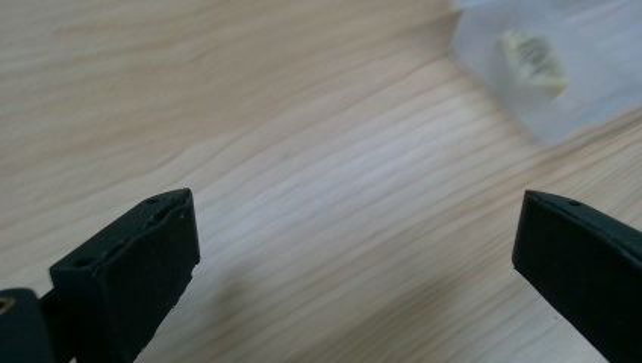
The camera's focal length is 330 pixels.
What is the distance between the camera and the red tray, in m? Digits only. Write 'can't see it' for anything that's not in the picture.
can't see it
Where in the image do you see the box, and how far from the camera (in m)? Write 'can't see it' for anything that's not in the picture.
(598, 83), 0.162 m
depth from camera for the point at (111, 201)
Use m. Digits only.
0.120
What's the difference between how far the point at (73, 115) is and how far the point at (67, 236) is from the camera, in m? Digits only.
0.023
